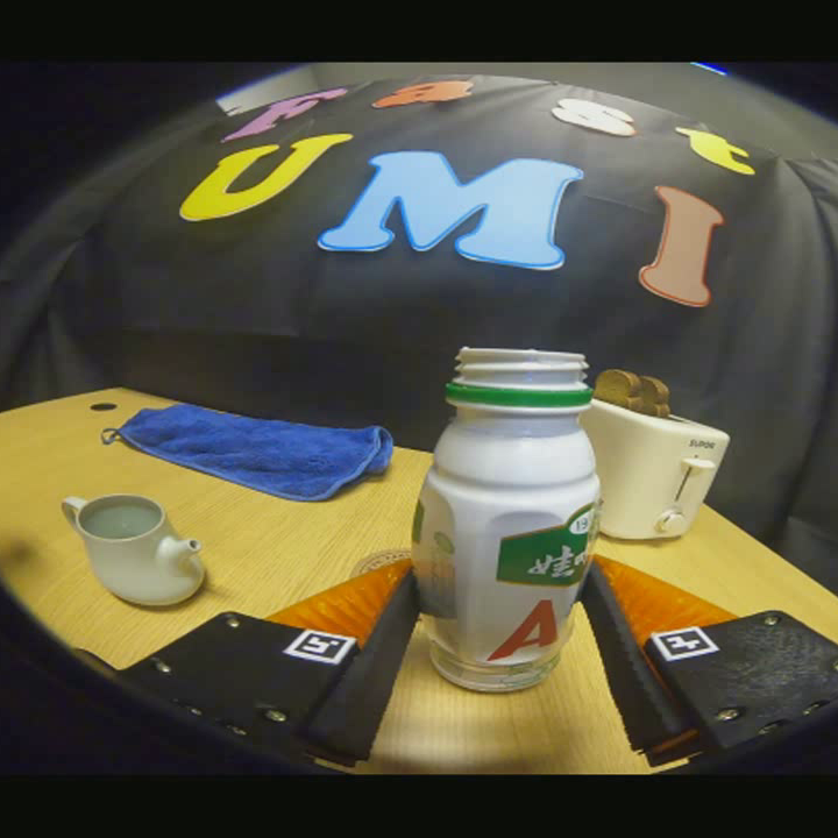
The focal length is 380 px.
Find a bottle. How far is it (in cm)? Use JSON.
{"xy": [509, 496], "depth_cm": 9.8}
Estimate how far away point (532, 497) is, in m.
0.098
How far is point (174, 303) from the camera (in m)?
0.507
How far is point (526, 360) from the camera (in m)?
0.097
